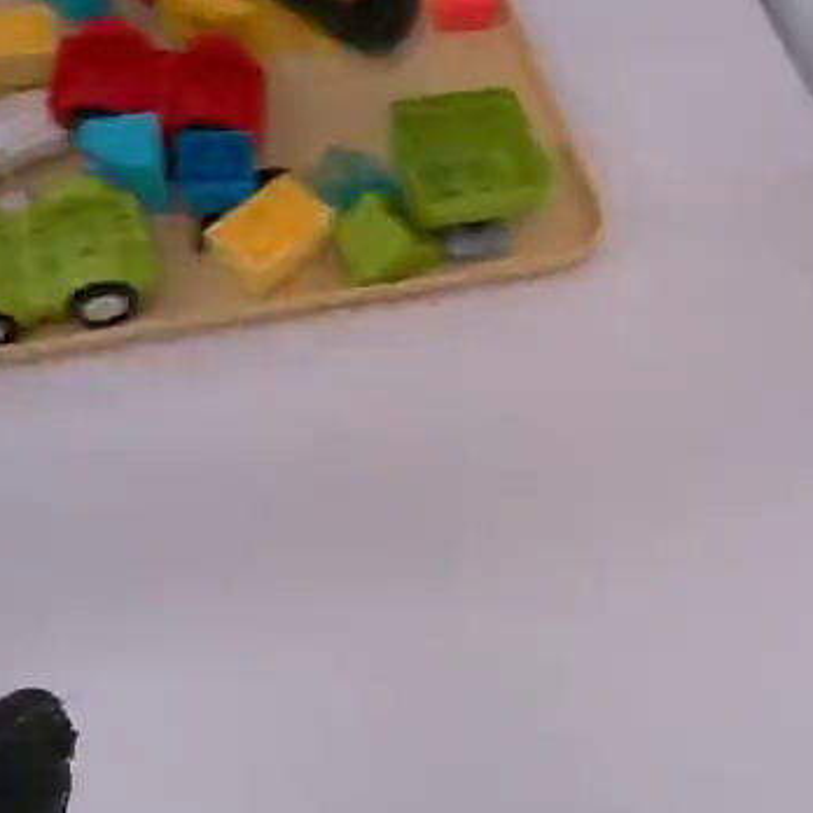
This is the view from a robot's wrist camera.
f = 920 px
Is the green box at x=470, y=162 narrow enough to fit in the gripper, which opens to 3.8 inches?
(A) Yes
(B) No
(A)
is the green box at x=470, y=162 left or right of the tan tray at x=330, y=96 in this picture?
(A) left
(B) right
(B)
